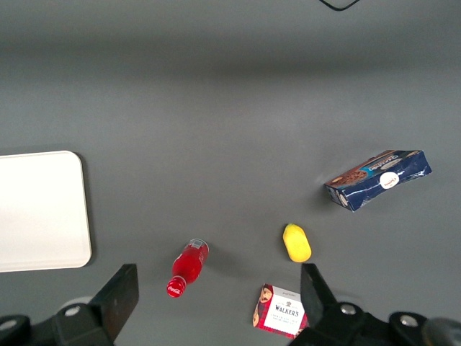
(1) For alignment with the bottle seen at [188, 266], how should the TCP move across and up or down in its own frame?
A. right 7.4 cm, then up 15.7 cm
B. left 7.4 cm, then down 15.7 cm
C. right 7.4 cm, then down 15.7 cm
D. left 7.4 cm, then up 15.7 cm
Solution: B
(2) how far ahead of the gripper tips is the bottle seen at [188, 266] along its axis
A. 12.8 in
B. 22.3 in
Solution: A
